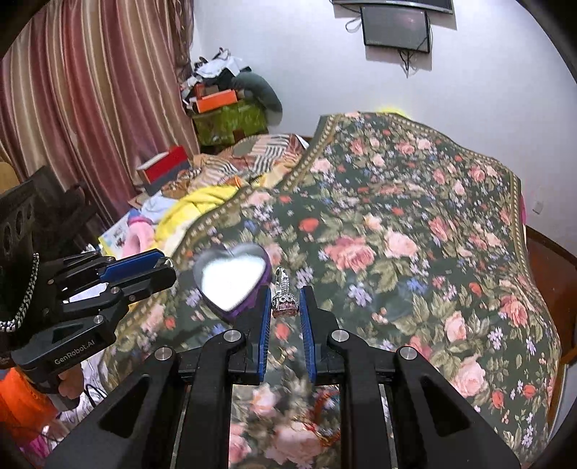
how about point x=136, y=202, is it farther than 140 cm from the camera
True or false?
False
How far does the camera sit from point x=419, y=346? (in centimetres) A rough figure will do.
19 cm
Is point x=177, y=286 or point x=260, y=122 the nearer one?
Point x=177, y=286
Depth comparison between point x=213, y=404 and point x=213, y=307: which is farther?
Point x=213, y=307
